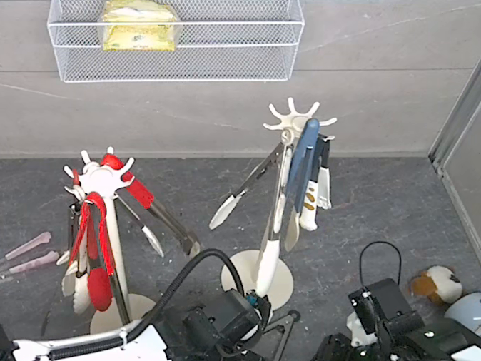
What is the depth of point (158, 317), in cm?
62.1
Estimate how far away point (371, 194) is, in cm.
117.0
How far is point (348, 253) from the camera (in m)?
1.067
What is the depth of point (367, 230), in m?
1.102
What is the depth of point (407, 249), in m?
1.072
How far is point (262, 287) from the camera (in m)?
0.755
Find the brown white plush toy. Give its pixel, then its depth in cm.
(439, 282), 99.0 cm
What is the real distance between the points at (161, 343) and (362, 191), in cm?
75.5
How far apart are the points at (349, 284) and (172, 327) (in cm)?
53.3
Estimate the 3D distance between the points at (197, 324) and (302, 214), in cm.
26.0
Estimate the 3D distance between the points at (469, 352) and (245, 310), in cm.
24.6
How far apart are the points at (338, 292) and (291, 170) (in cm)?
39.7
